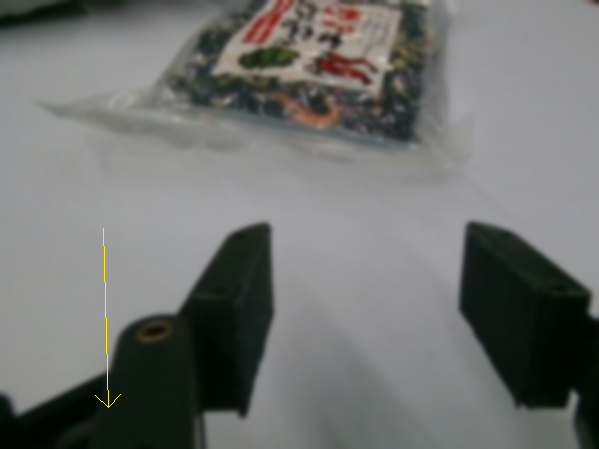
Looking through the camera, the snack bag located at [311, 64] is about 0.242 m away.
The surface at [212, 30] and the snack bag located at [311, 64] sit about 0.081 m from each other.
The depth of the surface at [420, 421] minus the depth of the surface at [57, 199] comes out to -0.075 m.
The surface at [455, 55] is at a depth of 0.290 m.
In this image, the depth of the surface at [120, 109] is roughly 0.247 m.
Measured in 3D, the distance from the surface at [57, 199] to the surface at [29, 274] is 0.043 m.
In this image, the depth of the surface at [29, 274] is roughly 0.167 m.
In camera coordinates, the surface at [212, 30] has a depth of 0.276 m.
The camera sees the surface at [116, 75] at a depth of 0.274 m.
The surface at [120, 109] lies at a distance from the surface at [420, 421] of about 0.228 m.
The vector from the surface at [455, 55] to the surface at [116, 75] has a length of 0.235 m.
